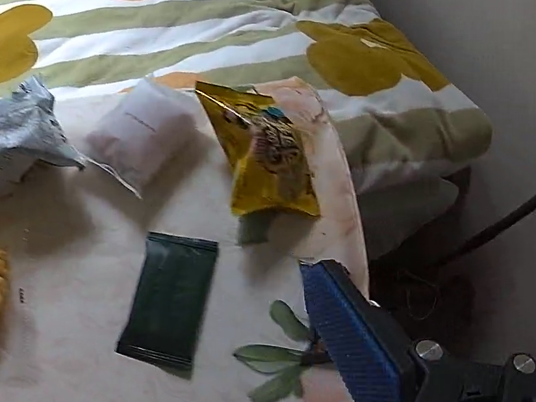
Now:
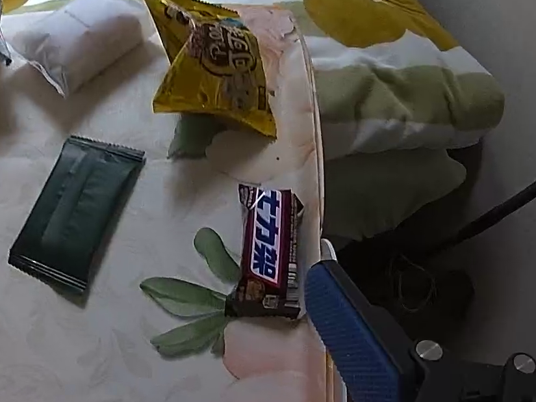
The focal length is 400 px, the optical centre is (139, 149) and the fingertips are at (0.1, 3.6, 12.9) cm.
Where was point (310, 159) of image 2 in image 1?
[353, 234]
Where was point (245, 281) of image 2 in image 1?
[316, 339]
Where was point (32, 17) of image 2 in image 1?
[78, 105]
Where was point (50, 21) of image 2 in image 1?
[113, 123]
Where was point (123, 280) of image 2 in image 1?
[218, 352]
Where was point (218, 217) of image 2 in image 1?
[285, 290]
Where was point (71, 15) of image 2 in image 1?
[133, 117]
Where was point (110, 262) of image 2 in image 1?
[205, 339]
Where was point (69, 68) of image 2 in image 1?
[140, 171]
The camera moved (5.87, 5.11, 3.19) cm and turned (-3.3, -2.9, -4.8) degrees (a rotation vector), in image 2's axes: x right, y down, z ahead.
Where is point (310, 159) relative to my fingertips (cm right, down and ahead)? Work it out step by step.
In image 1: (353, 234)
Lens distortion: too large to triangulate
Estimated depth ≈ 20.4 cm
Right of the camera ≈ 9.4 cm
Down from the camera ≈ 0.5 cm
From the fingertips = (right, down, depth) - fingertips = (9.4, 0.5, 20.4) - (0.1, 3.6, 12.9) = (9.3, -3.1, 7.5) cm
Between the fingers? no
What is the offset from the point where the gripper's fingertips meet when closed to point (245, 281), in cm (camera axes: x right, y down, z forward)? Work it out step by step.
In image 1: (316, 339)
Lens distortion: too large to triangulate
Estimated depth ≈ 17.6 cm
Right of the camera ≈ 5.0 cm
Down from the camera ≈ 6.2 cm
From the fingertips = (right, down, depth) - fingertips = (5.0, 6.2, 17.6) - (0.1, 3.6, 12.9) = (4.9, 2.6, 4.7) cm
Between the fingers? no
